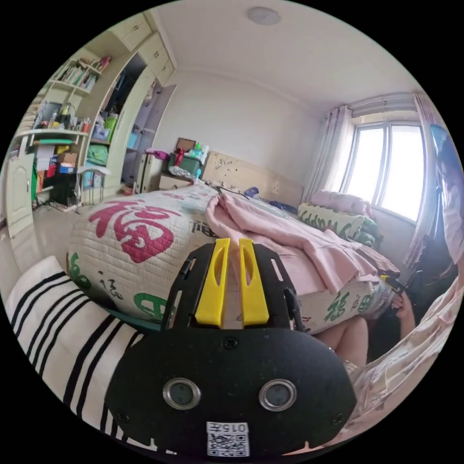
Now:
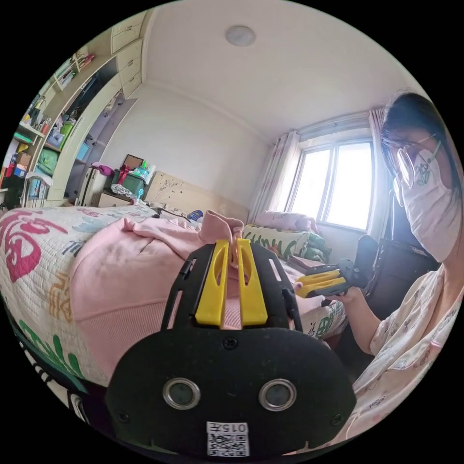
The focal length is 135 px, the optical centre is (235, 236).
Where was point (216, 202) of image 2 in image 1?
[270, 179]
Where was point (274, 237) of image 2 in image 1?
[330, 218]
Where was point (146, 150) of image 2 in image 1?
[197, 131]
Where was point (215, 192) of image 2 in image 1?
[270, 169]
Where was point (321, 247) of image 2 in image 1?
[374, 233]
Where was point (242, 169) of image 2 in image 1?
[296, 145]
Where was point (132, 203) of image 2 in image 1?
[191, 183]
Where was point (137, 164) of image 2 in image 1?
[190, 145]
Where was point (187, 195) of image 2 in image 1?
[242, 173]
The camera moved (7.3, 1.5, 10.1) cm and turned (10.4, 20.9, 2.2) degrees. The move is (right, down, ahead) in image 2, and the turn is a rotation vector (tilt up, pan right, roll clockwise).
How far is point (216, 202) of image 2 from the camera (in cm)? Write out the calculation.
In image 1: (270, 179)
Lens distortion: small
With the camera's turn undone = (270, 179) rotated by (-10.4, -20.9, -2.2) degrees = (218, 207)
Shift in y = 207 - 202 = 5 px, too small to triangulate
Depth by eye: about 232.5 cm
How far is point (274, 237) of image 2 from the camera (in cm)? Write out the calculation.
In image 1: (330, 218)
Lens distortion: too large to triangulate
Depth by eye: about 119.8 cm
